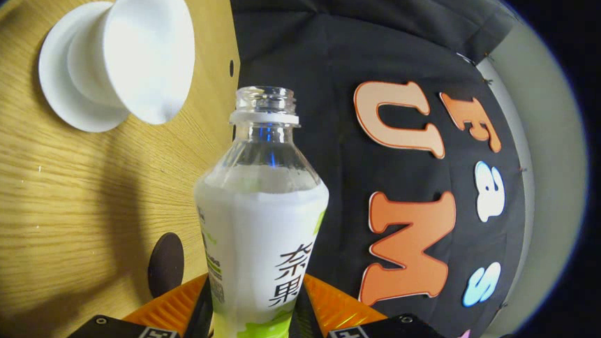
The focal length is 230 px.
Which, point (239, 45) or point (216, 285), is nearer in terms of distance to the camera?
point (216, 285)

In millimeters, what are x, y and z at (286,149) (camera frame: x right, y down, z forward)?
(-5, -9, 88)

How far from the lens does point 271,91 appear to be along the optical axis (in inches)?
3.23

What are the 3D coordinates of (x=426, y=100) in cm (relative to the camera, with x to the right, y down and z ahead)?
(51.9, -30.5, 75.5)

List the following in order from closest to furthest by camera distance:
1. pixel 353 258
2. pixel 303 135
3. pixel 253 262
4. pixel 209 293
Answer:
pixel 253 262 → pixel 209 293 → pixel 353 258 → pixel 303 135

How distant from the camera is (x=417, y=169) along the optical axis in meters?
0.646

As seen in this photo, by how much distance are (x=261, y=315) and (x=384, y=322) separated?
2.34 inches

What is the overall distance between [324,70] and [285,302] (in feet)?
2.603

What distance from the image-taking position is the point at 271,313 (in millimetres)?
89

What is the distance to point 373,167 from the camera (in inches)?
24.78

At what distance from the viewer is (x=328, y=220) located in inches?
22.45

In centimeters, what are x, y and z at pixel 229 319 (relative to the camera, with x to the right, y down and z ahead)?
(-3.2, 9.2, 9.1)

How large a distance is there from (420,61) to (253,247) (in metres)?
1.105

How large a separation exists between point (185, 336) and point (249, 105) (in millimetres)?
109

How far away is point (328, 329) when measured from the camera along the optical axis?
71 millimetres

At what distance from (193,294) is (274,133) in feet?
0.337

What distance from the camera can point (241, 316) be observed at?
3.43 inches

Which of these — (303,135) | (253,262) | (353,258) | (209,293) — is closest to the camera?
(253,262)

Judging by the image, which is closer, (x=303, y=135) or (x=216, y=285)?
(x=216, y=285)

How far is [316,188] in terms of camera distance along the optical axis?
8.4 cm

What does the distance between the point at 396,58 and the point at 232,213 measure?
1006mm

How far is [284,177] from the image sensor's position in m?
0.079

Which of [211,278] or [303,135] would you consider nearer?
[211,278]
